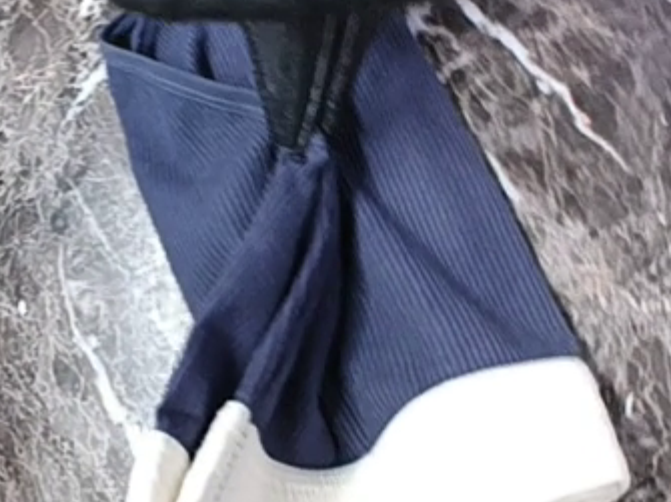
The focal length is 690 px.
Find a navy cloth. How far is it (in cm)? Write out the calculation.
Pixel: (355, 271)
Opposite edges: (166, 249), (505, 202)
Size in pixels = √((505 − 166)² + (249 − 202)²) = 342 px
True size ≈ 10.0 cm
Distance from the camera = focal length × true size ÷ size in pixels = 690 × 10.0 ÷ 342 = 20.2 cm
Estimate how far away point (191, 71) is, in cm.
23.3
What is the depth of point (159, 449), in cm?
14.2
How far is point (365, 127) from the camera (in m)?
0.204
